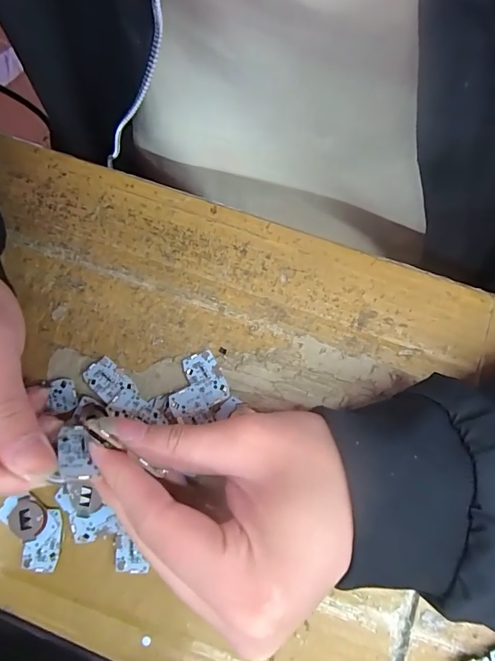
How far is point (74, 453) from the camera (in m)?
0.163
